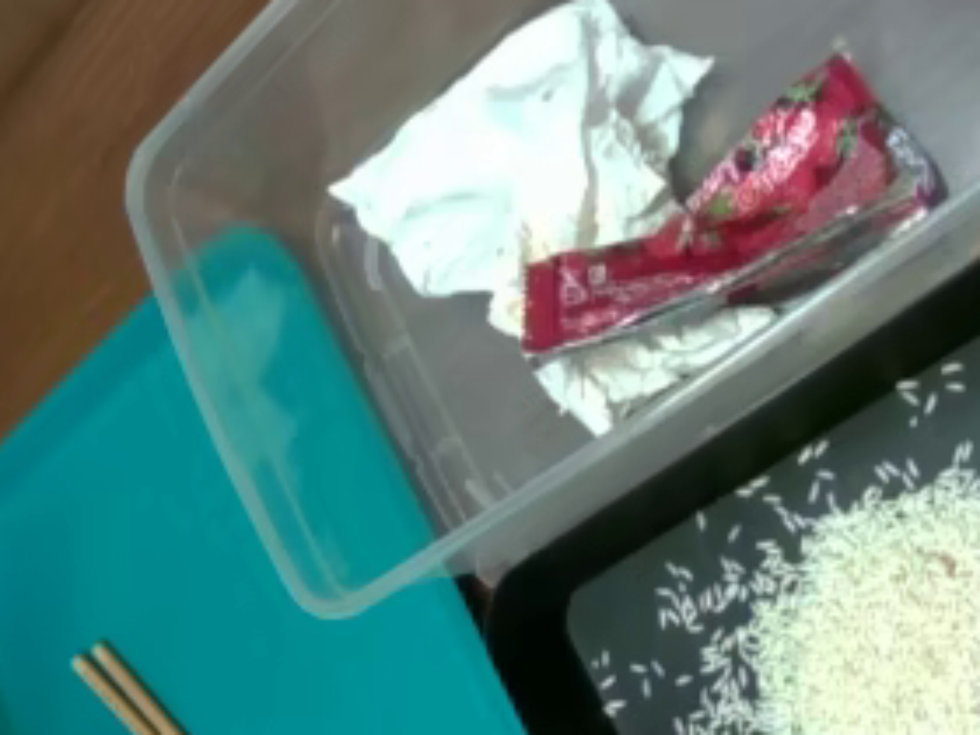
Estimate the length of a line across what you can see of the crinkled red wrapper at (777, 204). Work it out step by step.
Physical size ≈ 12.1 cm
Endpoints: (567, 349), (896, 123)
Size in pixels = √((896 - 567)² + (349 - 123)²) = 399 px
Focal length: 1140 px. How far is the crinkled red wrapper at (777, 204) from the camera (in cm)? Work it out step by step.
Depth = focal length × physical size / size in pixels = 1140 × 12.1 / 399 = 34.6 cm
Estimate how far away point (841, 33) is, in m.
0.365
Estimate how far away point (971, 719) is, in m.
0.343
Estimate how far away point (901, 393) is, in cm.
35.7
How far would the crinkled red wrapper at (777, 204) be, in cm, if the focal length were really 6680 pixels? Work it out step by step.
Depth = focal length × physical size / size in pixels = 6680 × 12.1 / 399 = 202.6 cm
